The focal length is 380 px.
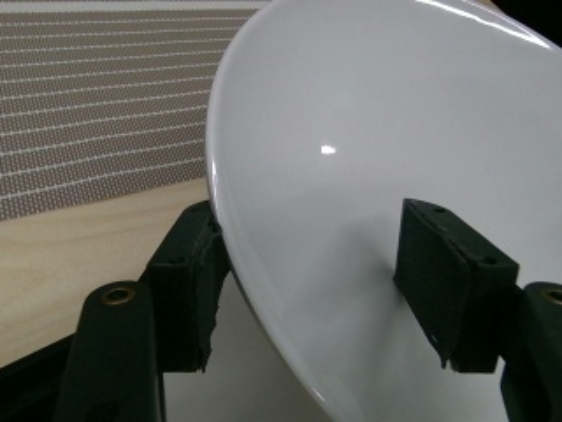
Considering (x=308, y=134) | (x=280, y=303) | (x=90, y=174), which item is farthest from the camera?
(x=90, y=174)

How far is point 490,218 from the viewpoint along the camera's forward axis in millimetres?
137

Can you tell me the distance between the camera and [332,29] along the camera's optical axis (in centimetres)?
14.2

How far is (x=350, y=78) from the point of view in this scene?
0.456ft

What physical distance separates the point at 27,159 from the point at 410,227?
184mm

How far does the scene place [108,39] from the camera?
0.245 metres

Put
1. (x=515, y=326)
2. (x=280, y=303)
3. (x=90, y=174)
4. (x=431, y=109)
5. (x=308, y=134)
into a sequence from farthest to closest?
(x=90, y=174), (x=431, y=109), (x=308, y=134), (x=280, y=303), (x=515, y=326)

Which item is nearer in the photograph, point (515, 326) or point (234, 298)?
point (515, 326)

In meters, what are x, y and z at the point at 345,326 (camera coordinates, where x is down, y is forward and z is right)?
(0.027, 0.089, 0.015)

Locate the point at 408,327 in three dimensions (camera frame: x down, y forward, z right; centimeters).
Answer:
(2.8, 9.2, 3.1)

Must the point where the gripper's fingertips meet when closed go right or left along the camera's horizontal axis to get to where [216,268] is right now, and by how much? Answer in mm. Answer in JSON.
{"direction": "left", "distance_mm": 24}

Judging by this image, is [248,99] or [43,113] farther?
[43,113]

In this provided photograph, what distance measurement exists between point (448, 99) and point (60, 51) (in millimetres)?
221

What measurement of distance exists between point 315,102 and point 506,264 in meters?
0.078

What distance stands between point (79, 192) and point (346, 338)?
15.2cm

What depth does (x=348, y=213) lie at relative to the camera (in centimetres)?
10.7

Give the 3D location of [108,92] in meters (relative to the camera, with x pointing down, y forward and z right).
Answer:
(-0.069, 0.221, -0.101)

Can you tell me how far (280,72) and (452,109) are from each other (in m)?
0.080

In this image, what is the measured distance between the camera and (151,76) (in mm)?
238

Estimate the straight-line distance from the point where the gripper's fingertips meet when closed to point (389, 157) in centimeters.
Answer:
4.1

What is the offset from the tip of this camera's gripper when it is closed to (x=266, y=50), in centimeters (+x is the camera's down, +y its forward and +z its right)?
(-5.7, 0.3, -1.4)

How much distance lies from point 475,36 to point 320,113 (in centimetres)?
10.0

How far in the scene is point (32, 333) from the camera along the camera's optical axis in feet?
0.483

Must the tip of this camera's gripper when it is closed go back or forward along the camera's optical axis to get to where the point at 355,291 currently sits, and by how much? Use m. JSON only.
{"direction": "back", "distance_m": 0.020}

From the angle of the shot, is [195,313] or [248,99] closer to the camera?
[195,313]

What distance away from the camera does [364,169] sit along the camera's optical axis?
122 mm

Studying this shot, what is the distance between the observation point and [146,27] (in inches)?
10.29
